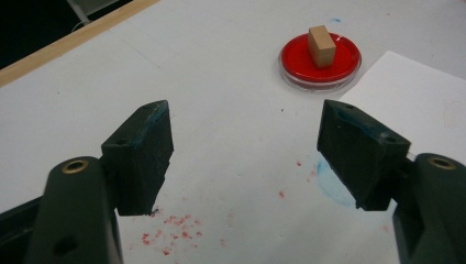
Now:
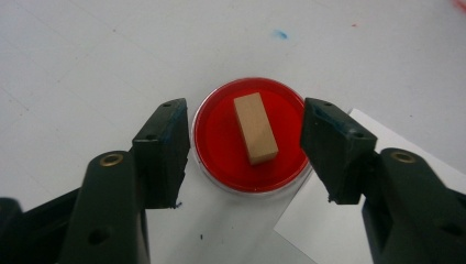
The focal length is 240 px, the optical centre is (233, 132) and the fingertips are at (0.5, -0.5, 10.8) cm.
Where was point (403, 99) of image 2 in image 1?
[426, 47]
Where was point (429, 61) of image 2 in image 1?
[446, 28]
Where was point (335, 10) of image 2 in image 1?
[374, 7]
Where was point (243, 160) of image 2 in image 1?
[312, 66]
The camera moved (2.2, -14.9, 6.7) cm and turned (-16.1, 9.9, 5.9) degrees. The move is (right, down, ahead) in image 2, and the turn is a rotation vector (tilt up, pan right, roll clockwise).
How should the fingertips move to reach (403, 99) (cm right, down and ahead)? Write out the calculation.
Same point in image 1: (426, 47)
Lens distortion: small
With the camera's turn undone = (426, 47) rotated by (16.1, -9.9, -5.9) degrees = (376, -43)
Shift in y = -43 − 99 = -142 px
Pixels from centre = -43 − 132 = -175 px
Depth = (focal length × move down − pixels from centre × move ahead) ÷ shift = (240 × (-14.9) − (-175) × 6.7) ÷ (-142) = (-3576 − (-1172.5)) ÷ (-142) = -2403.5 ÷ (-142) = 16.9 cm
Right of the camera ≈ 12.2 cm
Down from the camera ≈ -2.4 cm
Offset = (right, down, depth) − fingertips = (12.2, -2.4, 16.9) − (0.5, -0.5, 10.8) = (11.7, -1.9, 6.1) cm
If I closed now, would that point be between the fingertips? no
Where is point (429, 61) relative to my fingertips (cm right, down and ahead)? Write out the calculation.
Same point in image 1: (446, 28)
Lens distortion: small
With the camera's turn undone = (446, 28) rotated by (16.1, -9.9, -5.9) degrees = (396, -66)
Shift in y = -66 − 61 = -127 px
Pixels from centre = -66 − 132 = -198 px
Depth = (focal length × move down − pixels from centre × move ahead) ÷ shift = (240 × (-14.9) − (-198) × 6.7) ÷ (-127) = (-3576 − (-1326.6)) ÷ (-127) = -2249.4 ÷ (-127) = 17.7 cm
Right of the camera ≈ 14.7 cm
Down from the camera ≈ -5.3 cm
Offset = (right, down, depth) − fingertips = (14.7, -5.3, 17.7) − (0.5, -0.5, 10.8) = (14.2, -4.8, 6.9) cm
If I closed now, would that point be between the fingertips? no
